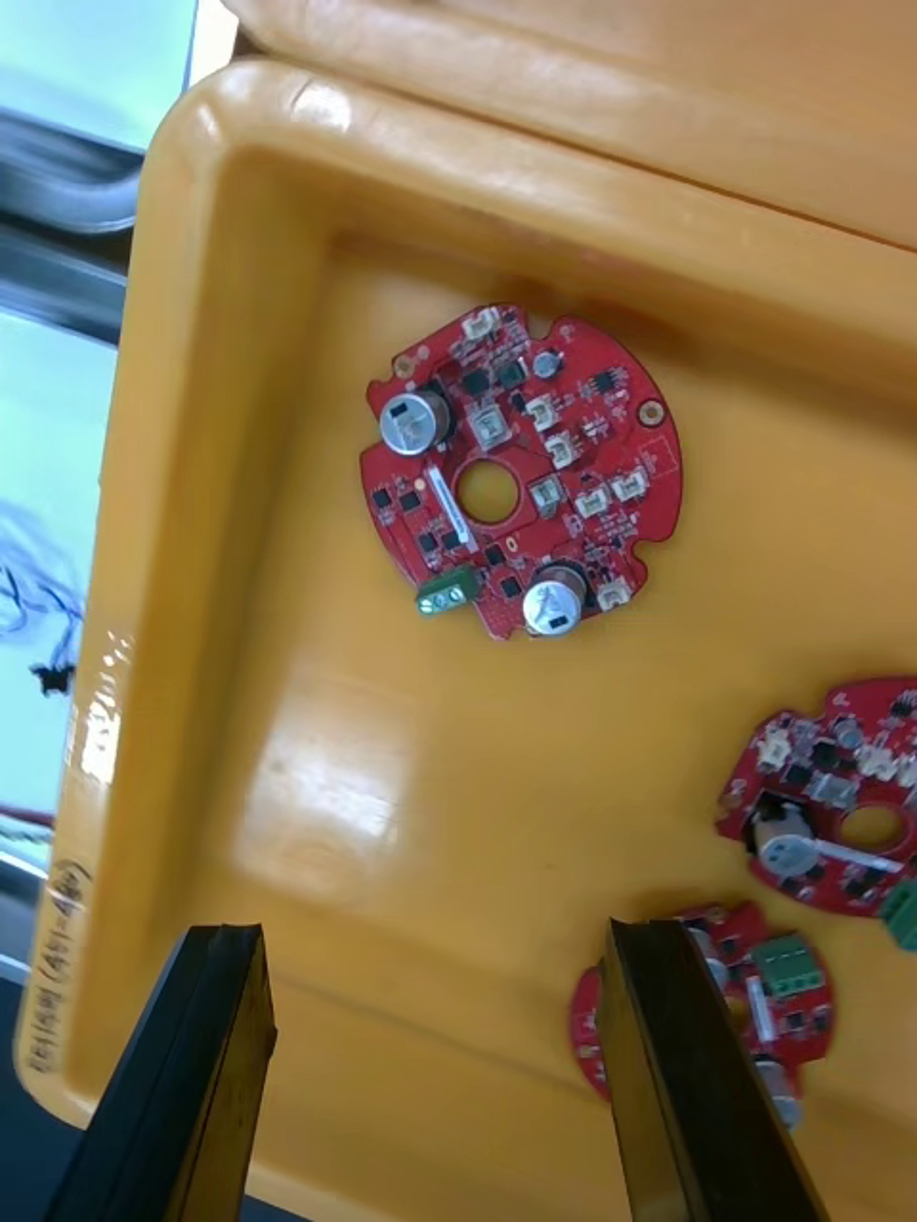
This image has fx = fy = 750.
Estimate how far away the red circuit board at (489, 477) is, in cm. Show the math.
Real size: about 9.0 cm
Edges: (374, 516), (671, 417)
Size in the image = sqrt((671 - 374)^2 + (516 - 417)^2) = 313 px
Depth = focal length * real size / size in the image = 750 * 9.0 / 313 = 21.6 cm
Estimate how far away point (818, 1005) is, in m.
0.253
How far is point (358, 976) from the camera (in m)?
0.283
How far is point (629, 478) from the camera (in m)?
0.197
